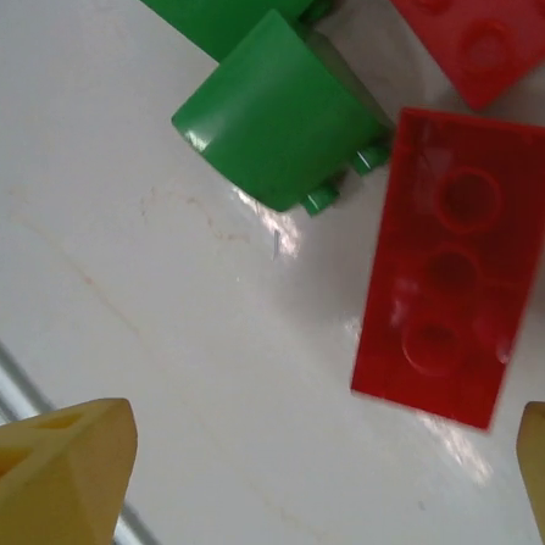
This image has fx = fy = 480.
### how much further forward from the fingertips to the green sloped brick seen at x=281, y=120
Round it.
1in more.

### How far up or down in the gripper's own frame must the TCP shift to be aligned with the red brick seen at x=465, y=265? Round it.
Go 1in up.

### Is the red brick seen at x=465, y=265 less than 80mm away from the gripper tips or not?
yes

